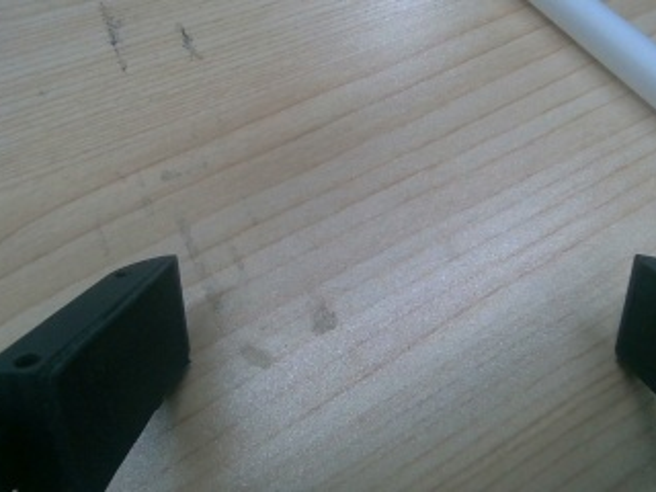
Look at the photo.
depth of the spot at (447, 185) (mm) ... 117
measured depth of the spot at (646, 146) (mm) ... 118
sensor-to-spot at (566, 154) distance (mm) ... 119
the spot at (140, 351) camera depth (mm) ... 71
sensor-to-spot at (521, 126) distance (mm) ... 124
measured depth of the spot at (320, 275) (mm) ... 108
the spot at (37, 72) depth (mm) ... 141
